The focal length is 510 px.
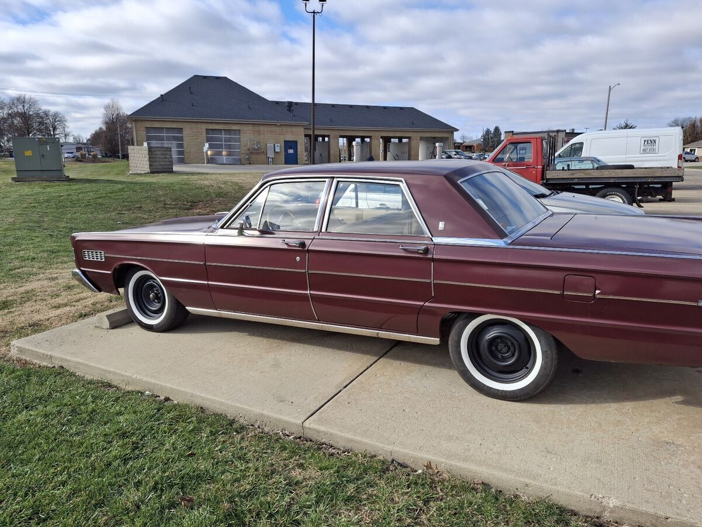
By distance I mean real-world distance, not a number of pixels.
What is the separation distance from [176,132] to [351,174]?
35.6 metres

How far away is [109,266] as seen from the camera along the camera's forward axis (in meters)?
4.67

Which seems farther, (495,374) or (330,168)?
(330,168)

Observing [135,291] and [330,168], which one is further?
[135,291]

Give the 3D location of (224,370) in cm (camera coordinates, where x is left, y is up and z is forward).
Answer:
(94, -79, 383)

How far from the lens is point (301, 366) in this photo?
12.6ft

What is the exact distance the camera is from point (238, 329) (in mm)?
4715

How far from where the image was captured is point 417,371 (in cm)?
372

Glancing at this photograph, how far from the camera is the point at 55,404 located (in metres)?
3.46

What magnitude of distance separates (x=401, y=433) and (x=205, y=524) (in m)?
1.15

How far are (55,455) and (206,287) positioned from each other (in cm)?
166

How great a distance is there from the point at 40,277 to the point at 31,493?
16.8 feet

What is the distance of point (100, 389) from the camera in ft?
12.1

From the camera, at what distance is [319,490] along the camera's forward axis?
99.2 inches

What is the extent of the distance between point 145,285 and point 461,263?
3013mm

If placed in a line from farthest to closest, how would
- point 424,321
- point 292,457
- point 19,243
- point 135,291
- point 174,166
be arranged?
point 174,166 > point 19,243 > point 135,291 > point 424,321 > point 292,457

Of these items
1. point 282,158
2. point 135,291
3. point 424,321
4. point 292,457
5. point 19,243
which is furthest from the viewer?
point 282,158

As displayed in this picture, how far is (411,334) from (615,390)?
136cm

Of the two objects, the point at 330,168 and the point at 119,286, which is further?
the point at 119,286

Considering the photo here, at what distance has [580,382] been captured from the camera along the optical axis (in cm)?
346

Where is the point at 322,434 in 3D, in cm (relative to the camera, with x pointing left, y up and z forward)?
(17, -99, 298)

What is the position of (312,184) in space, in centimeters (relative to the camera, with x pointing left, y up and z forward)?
(29, 60, 390)

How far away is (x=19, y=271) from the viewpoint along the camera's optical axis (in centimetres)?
717
